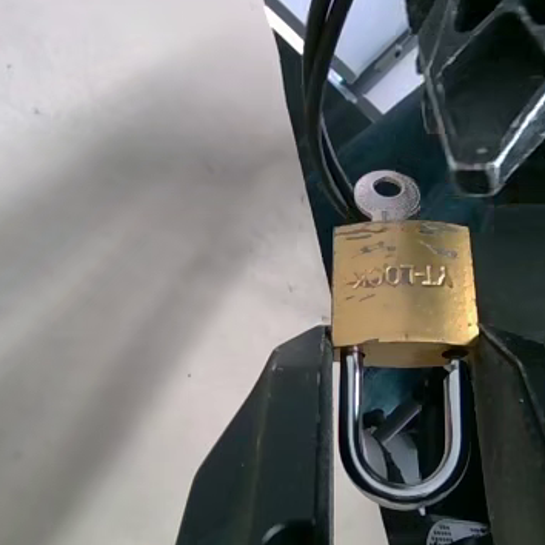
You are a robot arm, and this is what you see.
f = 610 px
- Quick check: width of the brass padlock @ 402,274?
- Probably around 2.2 cm.
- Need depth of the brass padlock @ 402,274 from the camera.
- About 9.5 cm.
